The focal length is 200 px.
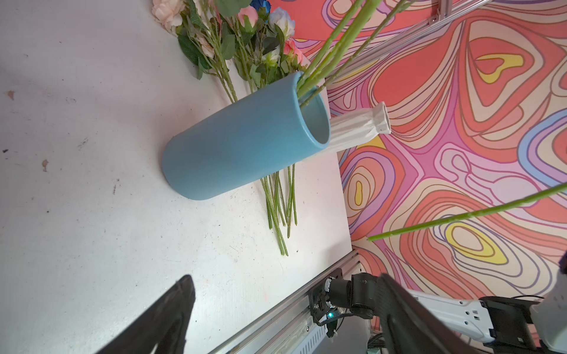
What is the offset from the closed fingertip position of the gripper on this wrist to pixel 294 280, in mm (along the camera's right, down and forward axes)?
(23, 177, 355)

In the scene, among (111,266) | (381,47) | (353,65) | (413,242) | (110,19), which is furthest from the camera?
(353,65)

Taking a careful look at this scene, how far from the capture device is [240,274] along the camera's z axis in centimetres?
33.9

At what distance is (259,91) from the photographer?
188 mm

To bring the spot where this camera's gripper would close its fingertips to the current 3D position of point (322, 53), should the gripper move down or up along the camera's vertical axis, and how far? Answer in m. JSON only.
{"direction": "up", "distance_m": 0.141}

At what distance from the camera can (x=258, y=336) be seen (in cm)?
34.3

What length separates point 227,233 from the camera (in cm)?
33.3

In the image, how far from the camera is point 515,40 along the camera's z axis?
0.59m

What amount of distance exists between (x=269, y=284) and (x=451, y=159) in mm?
679

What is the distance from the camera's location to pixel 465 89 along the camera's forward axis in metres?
0.64

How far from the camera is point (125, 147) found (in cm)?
24.2

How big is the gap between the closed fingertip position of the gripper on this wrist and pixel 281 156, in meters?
0.11

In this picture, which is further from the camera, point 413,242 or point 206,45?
point 413,242

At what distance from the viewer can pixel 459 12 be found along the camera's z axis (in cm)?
65.8

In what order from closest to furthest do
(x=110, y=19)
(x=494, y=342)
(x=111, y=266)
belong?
(x=111, y=266) < (x=110, y=19) < (x=494, y=342)

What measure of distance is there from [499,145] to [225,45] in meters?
0.79

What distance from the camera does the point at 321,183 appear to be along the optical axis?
656 millimetres

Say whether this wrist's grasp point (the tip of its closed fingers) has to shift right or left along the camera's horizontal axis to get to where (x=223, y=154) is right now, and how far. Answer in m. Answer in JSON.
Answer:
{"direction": "left", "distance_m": 0.063}

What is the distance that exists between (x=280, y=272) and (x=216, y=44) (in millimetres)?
422

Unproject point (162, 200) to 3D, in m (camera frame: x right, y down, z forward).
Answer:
(-0.162, 0.033, 0.263)

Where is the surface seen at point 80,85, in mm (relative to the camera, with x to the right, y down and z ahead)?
(-226, -92, 220)

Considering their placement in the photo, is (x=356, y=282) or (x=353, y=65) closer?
(x=356, y=282)

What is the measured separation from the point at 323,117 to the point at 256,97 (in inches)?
2.90

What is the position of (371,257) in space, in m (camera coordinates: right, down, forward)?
(0.338, 0.306, 0.771)

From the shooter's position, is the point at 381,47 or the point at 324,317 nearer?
the point at 324,317

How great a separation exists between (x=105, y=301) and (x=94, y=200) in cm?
9.8

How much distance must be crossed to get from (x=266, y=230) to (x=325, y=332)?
1.041ft
